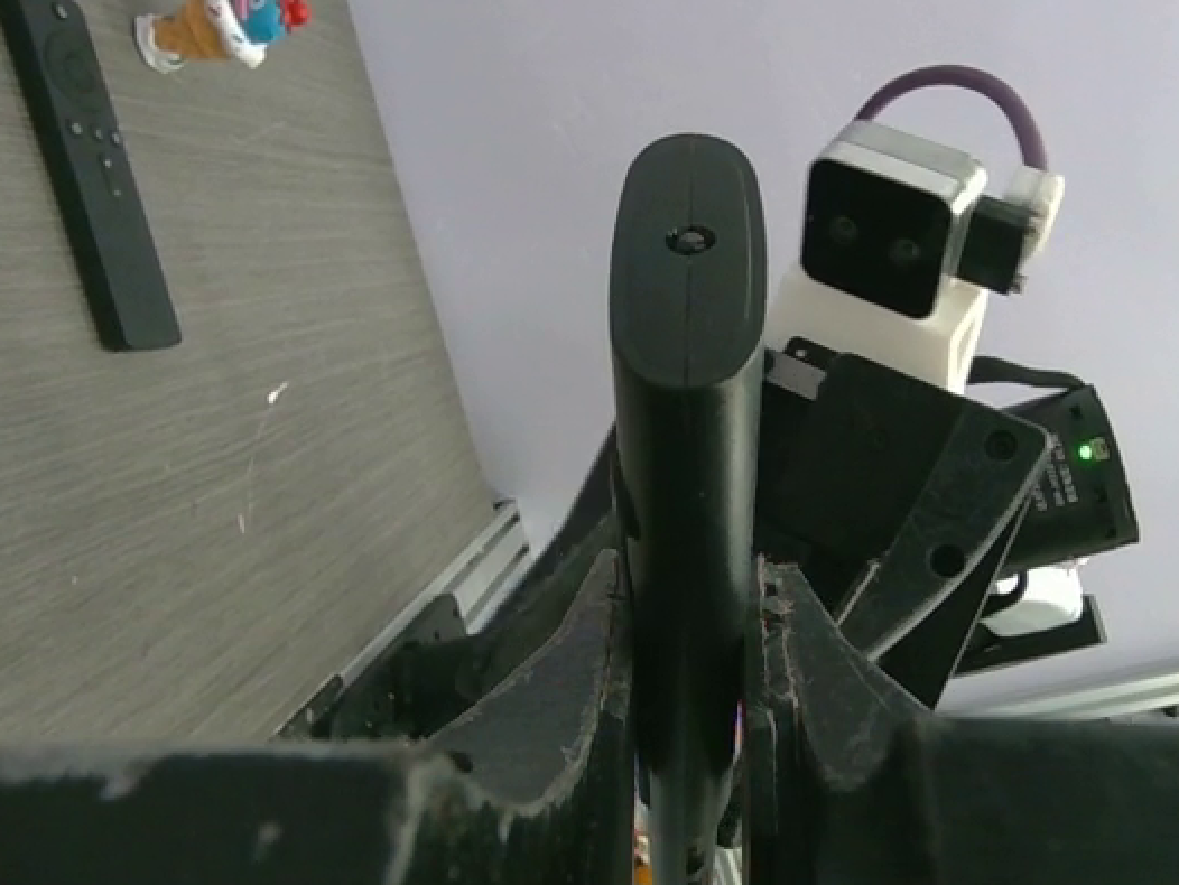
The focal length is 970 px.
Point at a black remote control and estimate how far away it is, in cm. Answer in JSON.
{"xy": [48, 34], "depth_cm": 38.7}
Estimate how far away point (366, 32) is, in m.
0.78
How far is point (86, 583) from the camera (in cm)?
36.1
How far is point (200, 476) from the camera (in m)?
0.44
